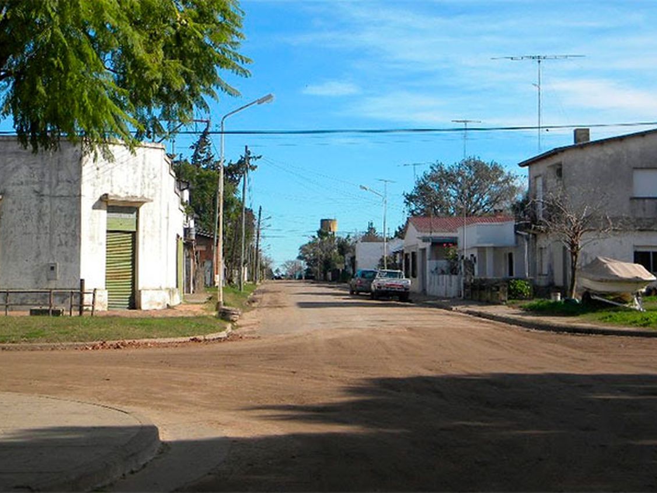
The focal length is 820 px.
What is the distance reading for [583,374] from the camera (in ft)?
46.8

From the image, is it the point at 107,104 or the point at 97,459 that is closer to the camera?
the point at 97,459

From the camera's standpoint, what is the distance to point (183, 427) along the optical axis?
9.78m

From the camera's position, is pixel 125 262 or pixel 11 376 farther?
pixel 125 262

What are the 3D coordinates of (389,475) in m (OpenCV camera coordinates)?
(0.55, 2.08, 7.43)

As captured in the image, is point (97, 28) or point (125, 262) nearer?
point (97, 28)

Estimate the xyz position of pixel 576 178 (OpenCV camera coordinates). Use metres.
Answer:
(11.05, -3.04, 36.65)

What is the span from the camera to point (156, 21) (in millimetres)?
10541

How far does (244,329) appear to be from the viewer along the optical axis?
25092 millimetres

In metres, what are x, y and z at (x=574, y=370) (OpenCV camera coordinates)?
(4.50, 2.26, 14.98)

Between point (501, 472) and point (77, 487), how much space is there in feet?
12.3

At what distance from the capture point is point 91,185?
27.6 metres

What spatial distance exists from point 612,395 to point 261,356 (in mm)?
7768

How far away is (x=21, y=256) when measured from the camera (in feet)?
88.6

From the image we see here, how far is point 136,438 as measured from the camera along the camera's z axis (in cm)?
823

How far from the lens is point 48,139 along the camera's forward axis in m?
10.8

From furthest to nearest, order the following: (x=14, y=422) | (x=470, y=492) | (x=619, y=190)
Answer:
(x=619, y=190) > (x=14, y=422) > (x=470, y=492)

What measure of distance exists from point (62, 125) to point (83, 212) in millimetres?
18256

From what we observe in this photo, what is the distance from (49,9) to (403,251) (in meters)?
61.4

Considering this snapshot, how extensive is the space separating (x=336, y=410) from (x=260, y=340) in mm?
10595

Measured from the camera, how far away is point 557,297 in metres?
33.2

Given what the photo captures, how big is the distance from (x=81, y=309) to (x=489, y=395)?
16144 mm

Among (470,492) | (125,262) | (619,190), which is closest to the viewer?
(470,492)
